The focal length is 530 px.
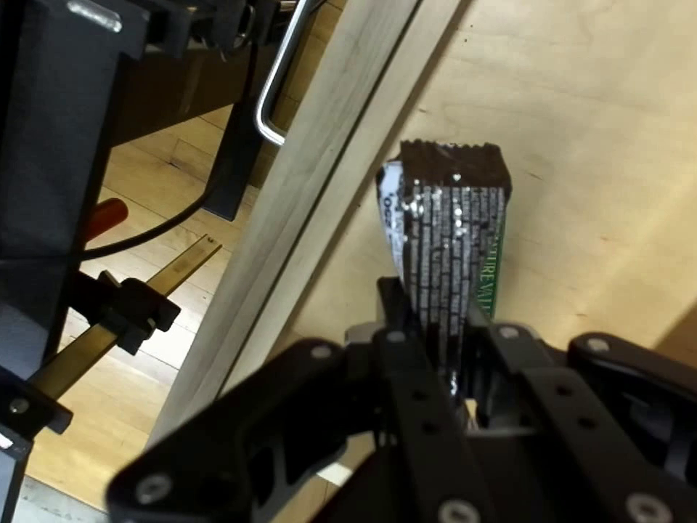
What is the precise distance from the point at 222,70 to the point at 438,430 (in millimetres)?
582

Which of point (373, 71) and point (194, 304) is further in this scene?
point (194, 304)

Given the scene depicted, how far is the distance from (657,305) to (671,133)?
0.098m

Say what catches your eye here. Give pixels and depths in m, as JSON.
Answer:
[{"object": "dark-wrapped bar", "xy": [456, 239], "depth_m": 0.135}]

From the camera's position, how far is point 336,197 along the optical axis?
8.48 inches

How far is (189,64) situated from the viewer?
1.610ft

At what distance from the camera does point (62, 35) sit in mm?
211

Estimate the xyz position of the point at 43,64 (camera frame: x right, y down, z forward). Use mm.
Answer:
(-128, -83, 216)

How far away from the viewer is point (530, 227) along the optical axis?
0.304 m

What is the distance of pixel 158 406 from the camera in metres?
1.313

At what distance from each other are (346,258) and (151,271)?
3.086 feet

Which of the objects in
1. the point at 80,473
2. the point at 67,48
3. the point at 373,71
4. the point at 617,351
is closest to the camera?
the point at 617,351

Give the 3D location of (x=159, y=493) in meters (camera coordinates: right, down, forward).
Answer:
(-0.029, 0.036, 0.080)

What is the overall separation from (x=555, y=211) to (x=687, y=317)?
100 mm

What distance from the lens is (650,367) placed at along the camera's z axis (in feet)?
0.375

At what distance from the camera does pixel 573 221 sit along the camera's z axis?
0.300m

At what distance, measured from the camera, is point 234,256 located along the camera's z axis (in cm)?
21.3
